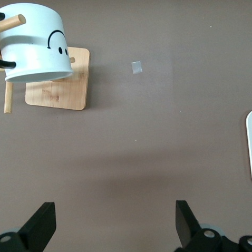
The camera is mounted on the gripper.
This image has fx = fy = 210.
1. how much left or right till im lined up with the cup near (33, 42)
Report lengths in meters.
0.111 meters to the left
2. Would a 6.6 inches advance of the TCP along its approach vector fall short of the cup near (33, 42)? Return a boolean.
False
